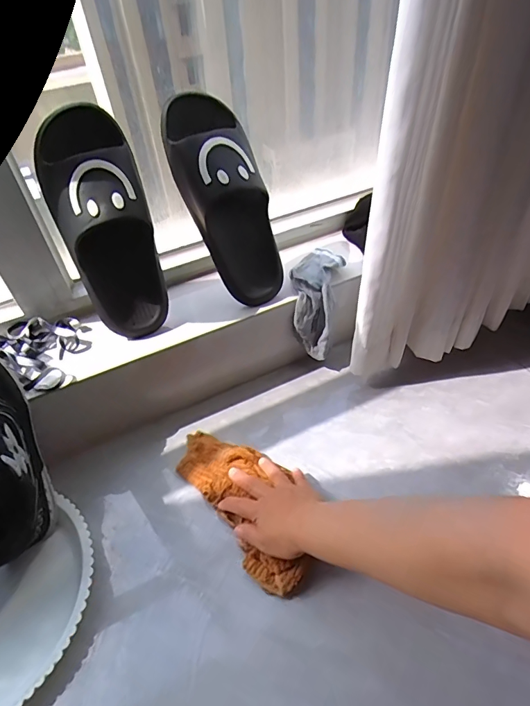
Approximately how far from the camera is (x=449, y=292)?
2.104ft

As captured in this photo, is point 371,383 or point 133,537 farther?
point 371,383

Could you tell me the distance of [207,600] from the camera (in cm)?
47.7

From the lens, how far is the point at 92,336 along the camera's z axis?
61.1 centimetres

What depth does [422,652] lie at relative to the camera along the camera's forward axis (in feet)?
1.402

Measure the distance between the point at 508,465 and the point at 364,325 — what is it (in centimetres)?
25.5

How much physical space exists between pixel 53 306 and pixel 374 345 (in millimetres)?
462

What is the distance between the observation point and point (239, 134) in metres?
0.562

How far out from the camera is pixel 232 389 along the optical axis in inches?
27.51

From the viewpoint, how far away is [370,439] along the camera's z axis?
1.955 ft

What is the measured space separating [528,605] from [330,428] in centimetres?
37.5

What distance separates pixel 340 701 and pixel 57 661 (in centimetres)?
27.6

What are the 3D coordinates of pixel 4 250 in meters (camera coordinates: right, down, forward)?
(-0.333, -0.131, 0.555)

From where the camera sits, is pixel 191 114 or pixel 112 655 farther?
pixel 191 114

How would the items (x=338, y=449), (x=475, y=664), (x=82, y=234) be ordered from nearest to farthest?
1. (x=475, y=664)
2. (x=82, y=234)
3. (x=338, y=449)

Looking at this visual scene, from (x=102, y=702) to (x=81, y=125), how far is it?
0.605m

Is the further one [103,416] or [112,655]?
[103,416]

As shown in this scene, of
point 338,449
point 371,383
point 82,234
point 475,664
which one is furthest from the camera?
point 371,383

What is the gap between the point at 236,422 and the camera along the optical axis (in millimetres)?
644

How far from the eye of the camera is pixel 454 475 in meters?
0.550

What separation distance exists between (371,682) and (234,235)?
1.698 ft

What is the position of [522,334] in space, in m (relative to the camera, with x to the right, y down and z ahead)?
(0.393, -0.028, 0.663)

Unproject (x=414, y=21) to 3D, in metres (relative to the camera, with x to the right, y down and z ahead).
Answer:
(0.127, -0.282, 0.368)
